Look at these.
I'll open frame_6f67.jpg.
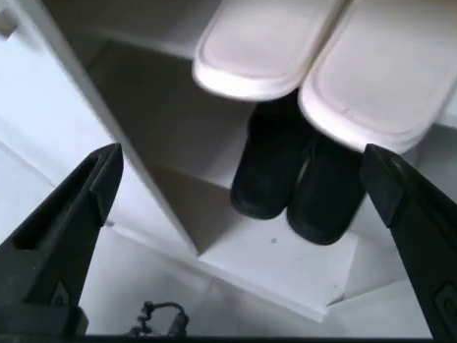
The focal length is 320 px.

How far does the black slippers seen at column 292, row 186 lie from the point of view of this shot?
0.434 metres.
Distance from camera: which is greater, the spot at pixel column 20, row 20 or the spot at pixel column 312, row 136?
The spot at pixel column 312, row 136.
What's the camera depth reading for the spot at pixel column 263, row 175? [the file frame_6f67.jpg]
0.443 metres.
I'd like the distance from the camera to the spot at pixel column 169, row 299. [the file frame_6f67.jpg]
0.764 metres.
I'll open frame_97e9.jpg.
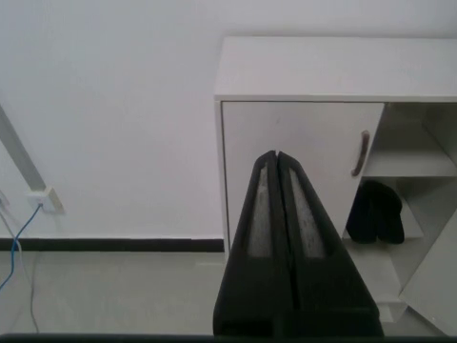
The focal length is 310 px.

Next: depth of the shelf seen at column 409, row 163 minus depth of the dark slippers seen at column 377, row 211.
-0.168 metres.
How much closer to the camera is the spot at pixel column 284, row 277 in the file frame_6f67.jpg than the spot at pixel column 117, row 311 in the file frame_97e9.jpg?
0.478 metres.
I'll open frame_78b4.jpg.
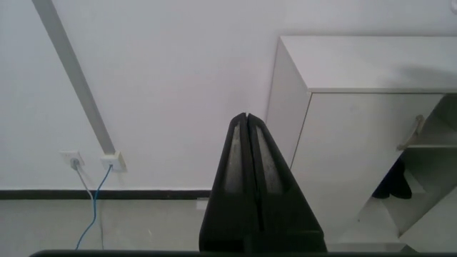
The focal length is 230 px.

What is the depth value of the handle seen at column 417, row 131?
0.481 metres.
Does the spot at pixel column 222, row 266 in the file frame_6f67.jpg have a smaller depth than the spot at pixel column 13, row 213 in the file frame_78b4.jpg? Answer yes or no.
Yes.
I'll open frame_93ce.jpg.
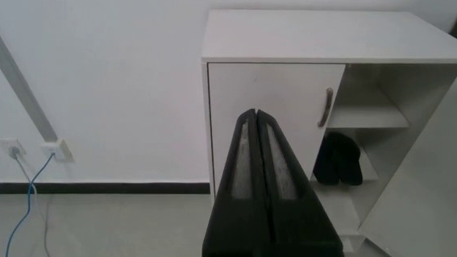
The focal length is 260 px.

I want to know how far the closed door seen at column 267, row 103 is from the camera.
0.533 metres.
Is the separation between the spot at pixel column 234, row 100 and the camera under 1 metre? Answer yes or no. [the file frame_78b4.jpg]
Yes.
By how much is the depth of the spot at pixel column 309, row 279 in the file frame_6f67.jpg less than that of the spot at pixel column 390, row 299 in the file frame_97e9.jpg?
0.302 metres.
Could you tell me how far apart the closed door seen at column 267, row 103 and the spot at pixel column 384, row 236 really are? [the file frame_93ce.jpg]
0.685 metres.
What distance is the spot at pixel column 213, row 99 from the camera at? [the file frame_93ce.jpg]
0.519 metres.
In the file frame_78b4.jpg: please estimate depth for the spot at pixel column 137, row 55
0.683 metres.
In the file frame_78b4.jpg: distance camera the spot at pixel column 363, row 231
0.929 metres.
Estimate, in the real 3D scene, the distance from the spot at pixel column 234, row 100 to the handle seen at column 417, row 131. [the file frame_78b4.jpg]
0.494 metres.
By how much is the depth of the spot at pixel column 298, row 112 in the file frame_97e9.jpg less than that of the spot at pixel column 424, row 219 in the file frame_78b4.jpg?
0.293 metres.
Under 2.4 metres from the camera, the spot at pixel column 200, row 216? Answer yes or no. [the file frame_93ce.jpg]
Yes.
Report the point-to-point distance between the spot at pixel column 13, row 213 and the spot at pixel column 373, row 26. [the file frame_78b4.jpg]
1.646 metres.
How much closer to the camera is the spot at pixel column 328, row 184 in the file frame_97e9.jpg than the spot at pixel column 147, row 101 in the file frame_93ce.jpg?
0.312 metres.
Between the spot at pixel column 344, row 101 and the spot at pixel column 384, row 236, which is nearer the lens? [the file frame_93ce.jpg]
The spot at pixel column 344, row 101.
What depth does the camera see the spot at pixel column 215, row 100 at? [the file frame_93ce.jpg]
0.521 metres.
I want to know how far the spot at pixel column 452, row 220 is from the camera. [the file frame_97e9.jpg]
0.667 metres.
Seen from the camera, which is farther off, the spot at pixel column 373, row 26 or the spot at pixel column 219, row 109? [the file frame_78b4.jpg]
The spot at pixel column 219, row 109.
